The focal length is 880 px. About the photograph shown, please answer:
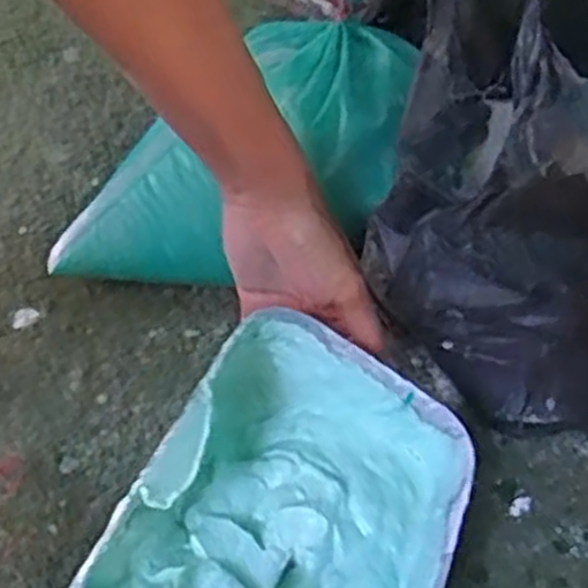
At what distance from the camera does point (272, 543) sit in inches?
16.49

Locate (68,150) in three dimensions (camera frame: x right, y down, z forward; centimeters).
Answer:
(-17.7, -11.3, 70.2)

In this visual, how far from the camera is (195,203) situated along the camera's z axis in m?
0.577

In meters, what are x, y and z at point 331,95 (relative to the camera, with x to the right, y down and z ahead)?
(0.024, -0.127, 0.554)

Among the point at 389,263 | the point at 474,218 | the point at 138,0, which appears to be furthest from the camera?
the point at 389,263

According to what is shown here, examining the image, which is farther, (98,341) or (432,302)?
(98,341)

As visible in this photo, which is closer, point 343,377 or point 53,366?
point 343,377

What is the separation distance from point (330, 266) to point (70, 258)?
224 mm

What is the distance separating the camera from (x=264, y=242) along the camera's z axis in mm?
460

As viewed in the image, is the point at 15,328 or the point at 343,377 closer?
the point at 343,377

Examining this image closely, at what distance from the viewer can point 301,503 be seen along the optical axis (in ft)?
1.422

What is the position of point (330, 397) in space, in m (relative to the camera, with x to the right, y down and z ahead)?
(0.020, 0.055, 0.471)

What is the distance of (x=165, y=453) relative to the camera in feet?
1.260

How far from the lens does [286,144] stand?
440 mm

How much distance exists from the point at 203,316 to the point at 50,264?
4.40 inches

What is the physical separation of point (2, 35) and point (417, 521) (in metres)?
0.584

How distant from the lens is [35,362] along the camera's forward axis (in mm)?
581

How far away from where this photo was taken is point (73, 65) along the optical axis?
2.491 feet

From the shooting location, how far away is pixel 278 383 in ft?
1.568

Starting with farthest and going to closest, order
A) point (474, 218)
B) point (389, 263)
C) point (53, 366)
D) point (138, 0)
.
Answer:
point (53, 366) > point (389, 263) > point (474, 218) > point (138, 0)

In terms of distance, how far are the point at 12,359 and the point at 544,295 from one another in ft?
1.119

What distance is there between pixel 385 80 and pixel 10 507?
0.350m
